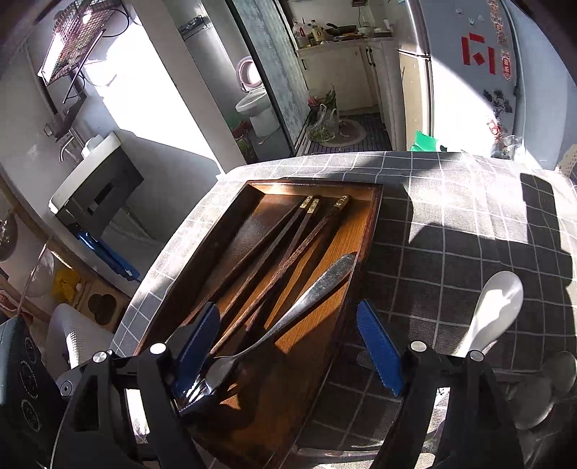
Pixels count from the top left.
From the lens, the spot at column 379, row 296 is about 17cm away.
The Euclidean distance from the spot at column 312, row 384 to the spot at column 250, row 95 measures 233cm.
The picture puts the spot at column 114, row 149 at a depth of 59cm.
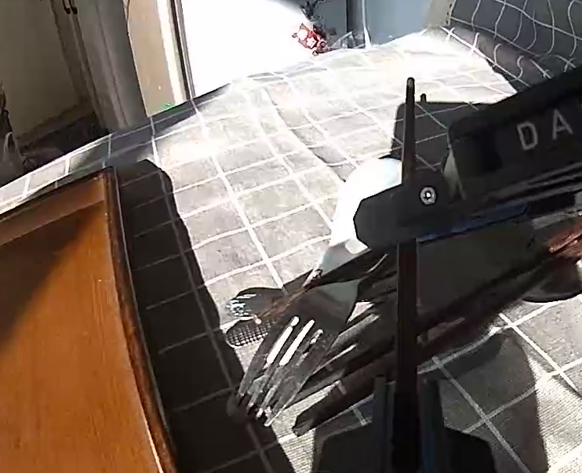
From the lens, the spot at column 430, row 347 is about 19cm away.
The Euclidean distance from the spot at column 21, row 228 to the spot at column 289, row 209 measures 19cm.
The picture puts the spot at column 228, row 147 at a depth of 35cm.
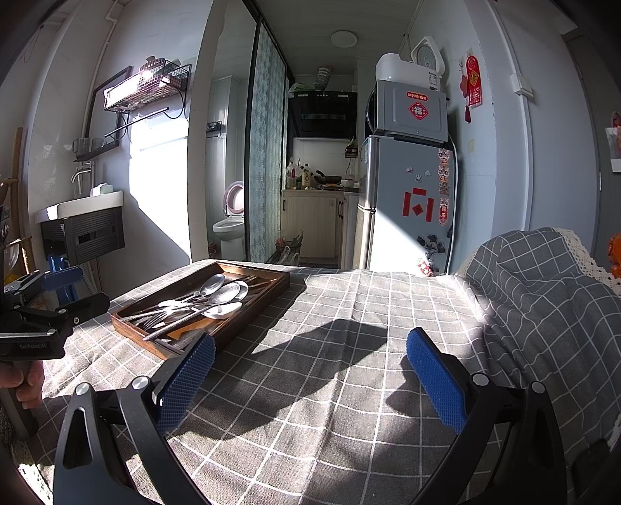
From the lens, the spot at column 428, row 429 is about 15cm away.
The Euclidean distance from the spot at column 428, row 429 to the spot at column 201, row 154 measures 101cm.
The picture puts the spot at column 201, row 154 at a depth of 79cm.
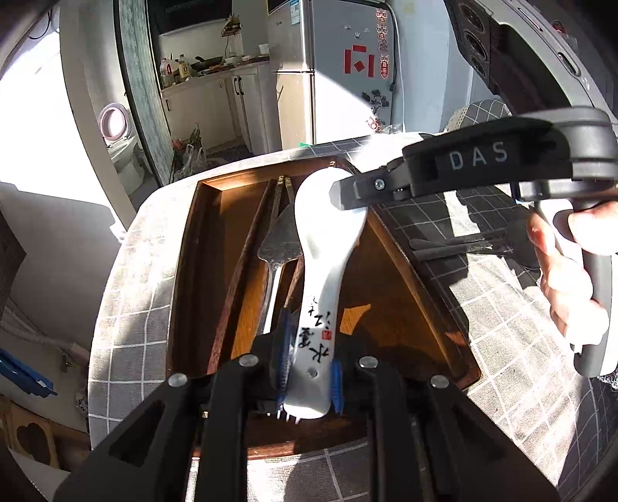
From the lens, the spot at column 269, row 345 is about 9cm away.
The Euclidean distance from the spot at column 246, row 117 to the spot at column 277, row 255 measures 159cm.
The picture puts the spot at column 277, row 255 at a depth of 18cm.
